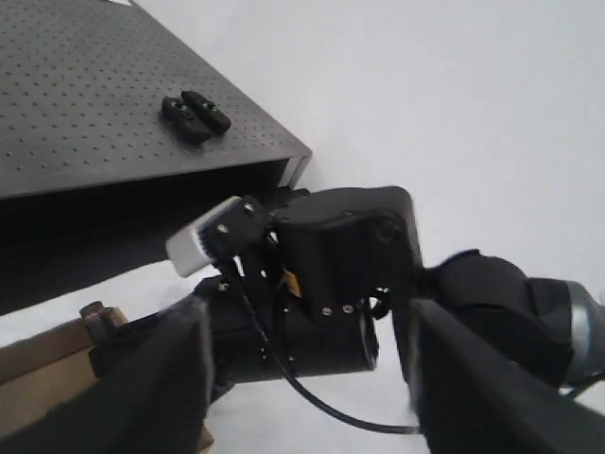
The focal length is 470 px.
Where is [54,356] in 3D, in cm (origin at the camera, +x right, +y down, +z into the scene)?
(-21.2, 12.7, 40.1)

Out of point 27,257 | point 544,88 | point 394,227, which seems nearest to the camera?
point 394,227

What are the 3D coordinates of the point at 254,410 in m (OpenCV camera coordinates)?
(-0.047, 0.197, 0.456)

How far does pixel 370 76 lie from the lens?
0.74 metres

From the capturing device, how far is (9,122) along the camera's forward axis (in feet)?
1.72

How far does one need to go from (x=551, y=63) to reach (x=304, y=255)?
49.1 cm

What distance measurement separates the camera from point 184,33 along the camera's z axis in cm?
98.4

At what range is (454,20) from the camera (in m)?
0.65

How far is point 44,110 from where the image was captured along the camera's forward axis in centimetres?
57.1

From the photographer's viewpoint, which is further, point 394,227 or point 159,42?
point 159,42

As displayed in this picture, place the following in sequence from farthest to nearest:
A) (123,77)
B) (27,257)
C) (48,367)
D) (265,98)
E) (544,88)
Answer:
(265,98) > (123,77) > (544,88) > (27,257) > (48,367)

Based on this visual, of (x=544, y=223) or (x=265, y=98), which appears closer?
(x=544, y=223)

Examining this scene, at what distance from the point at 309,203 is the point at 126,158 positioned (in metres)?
0.36

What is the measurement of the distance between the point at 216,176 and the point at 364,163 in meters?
0.25

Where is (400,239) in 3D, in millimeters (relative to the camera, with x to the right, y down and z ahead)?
(53, 18, 253)

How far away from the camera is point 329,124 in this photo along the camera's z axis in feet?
2.63

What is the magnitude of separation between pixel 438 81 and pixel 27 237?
0.56 metres

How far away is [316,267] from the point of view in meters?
0.26

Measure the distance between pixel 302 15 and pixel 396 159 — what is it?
29.6 centimetres

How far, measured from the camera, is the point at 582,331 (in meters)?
0.25

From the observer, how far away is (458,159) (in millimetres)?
678

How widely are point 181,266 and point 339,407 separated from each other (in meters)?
0.32

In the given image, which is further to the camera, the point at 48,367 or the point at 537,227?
the point at 537,227
